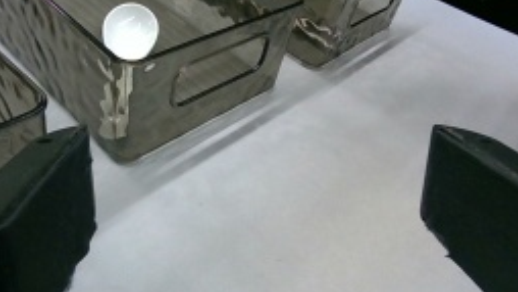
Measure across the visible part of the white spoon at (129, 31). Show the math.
Physical size ≈ 4.2 cm
Opposite edges: (102, 31), (158, 31)
Apparent size = 158 - 102 = 56 px
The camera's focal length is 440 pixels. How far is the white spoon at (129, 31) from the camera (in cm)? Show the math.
Depth = focal length × physical size / apparent size = 440 × 4.2 / 56 = 33.0 cm
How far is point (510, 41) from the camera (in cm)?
49.8
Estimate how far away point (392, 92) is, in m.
0.379
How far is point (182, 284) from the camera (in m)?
0.218
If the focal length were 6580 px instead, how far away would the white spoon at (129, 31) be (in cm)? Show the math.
Depth = focal length × physical size / apparent size = 6580 × 4.2 / 56 = 493.5 cm
